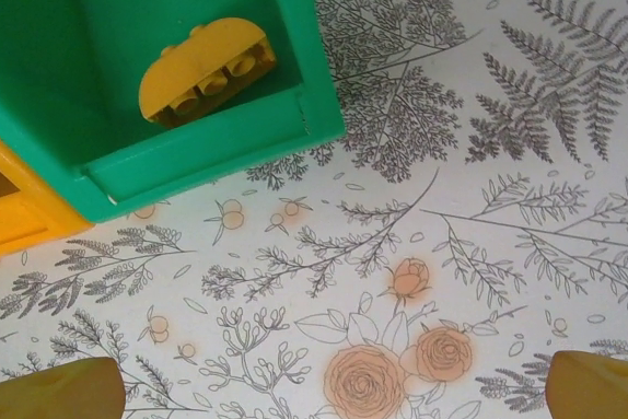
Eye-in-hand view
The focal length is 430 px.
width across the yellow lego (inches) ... 1.4
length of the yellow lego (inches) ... 2.5
